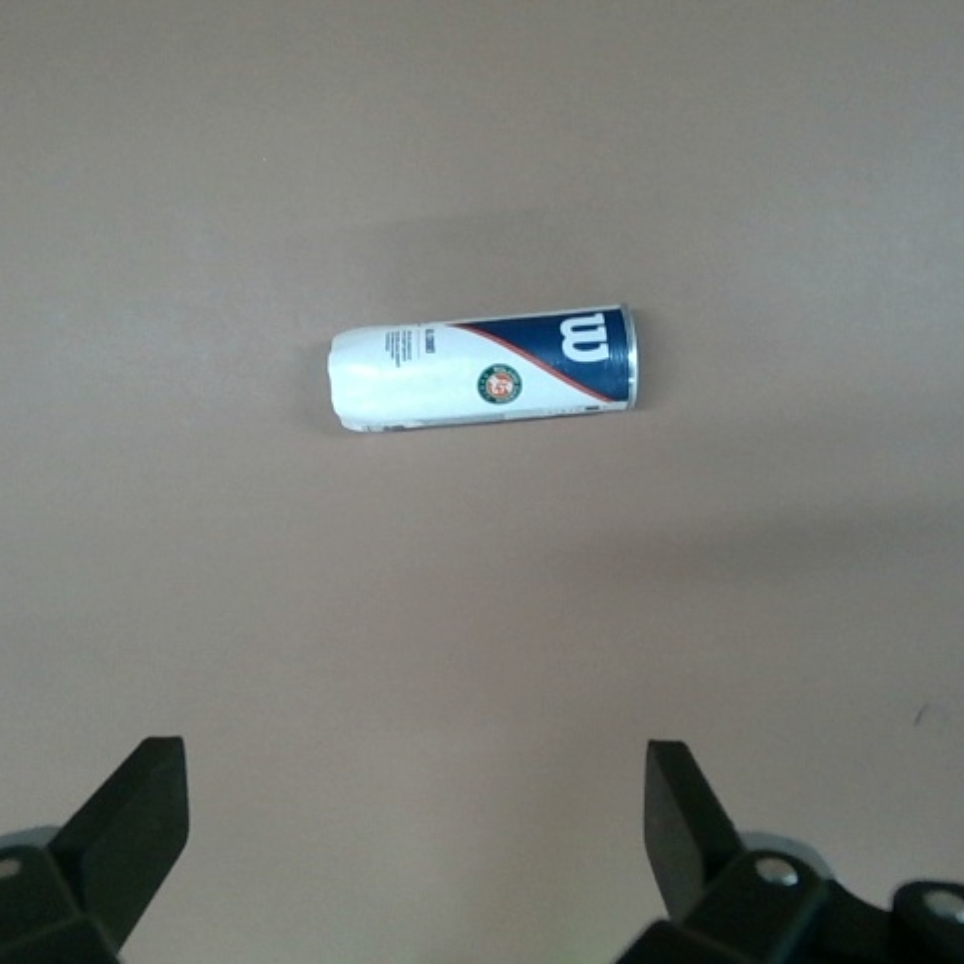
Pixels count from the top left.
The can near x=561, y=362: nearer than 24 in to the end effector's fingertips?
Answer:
yep
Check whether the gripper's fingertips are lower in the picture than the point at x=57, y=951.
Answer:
nope
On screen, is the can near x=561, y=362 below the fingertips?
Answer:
nope
